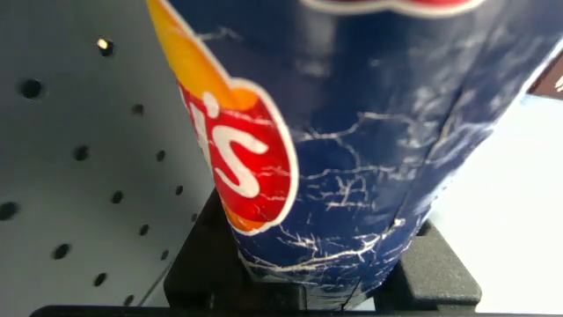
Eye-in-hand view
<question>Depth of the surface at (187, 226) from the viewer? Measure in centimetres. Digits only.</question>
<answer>15.7</answer>
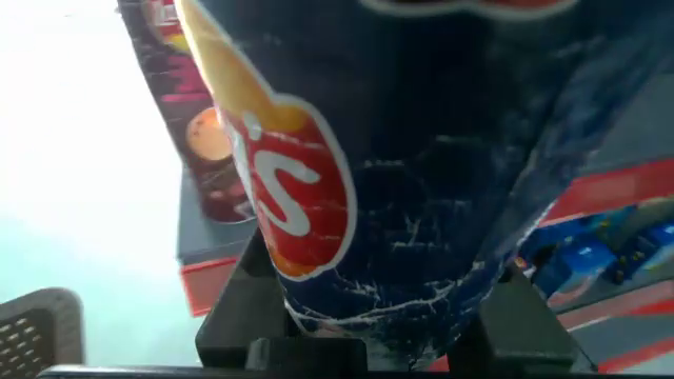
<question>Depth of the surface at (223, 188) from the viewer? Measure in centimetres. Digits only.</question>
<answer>21.4</answer>
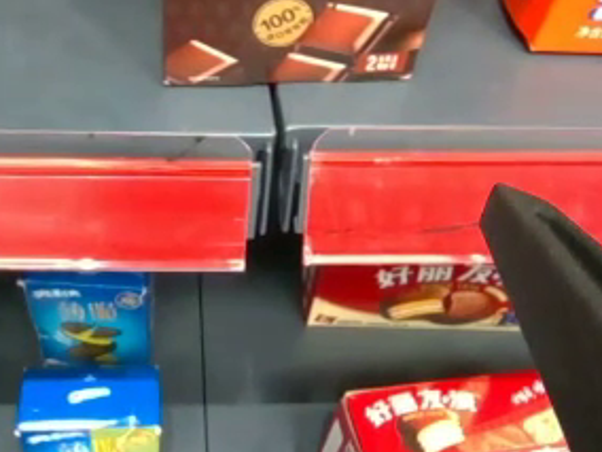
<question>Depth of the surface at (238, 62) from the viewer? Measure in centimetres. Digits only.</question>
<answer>23.2</answer>
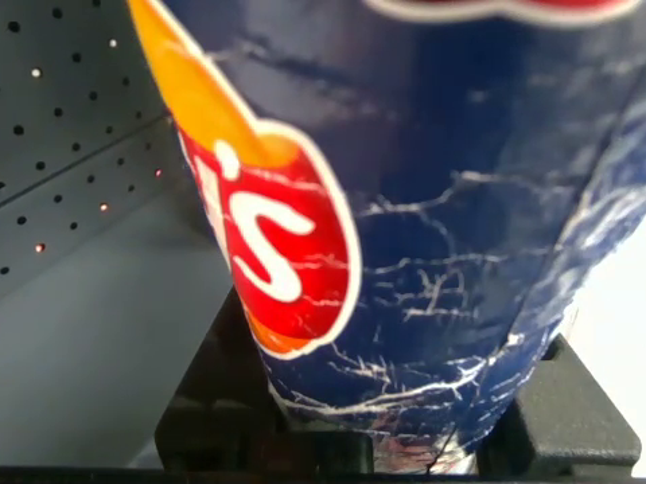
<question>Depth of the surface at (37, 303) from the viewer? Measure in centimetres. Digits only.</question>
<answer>29.4</answer>
